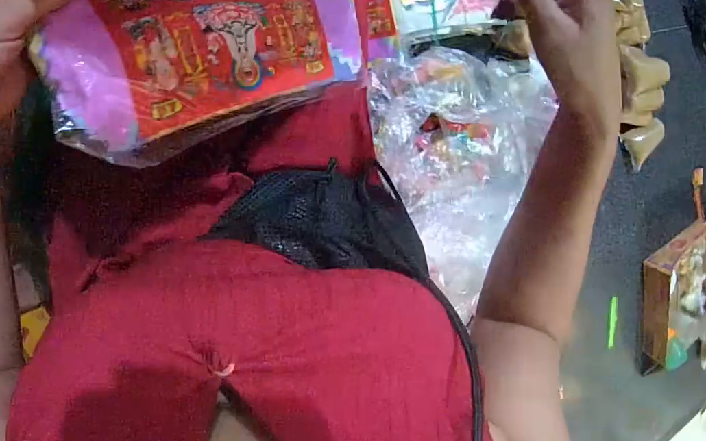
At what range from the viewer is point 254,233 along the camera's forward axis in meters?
0.321

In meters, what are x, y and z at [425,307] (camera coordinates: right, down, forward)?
(0.040, 0.045, 0.222)

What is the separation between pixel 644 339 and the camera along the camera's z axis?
107.1 centimetres

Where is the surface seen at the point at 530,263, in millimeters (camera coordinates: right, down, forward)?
(140, 29, 310)

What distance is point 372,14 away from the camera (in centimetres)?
66.4

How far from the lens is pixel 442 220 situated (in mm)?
557

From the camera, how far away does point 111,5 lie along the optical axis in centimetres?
19.1

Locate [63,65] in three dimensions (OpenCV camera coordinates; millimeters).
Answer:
(-142, -86, 170)

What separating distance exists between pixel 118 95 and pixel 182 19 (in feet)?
0.222

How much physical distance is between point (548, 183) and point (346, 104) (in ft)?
0.592

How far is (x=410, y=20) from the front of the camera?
2.233 feet

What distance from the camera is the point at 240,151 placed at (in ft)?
1.168

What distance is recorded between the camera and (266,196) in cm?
34.4

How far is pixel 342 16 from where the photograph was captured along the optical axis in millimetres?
347
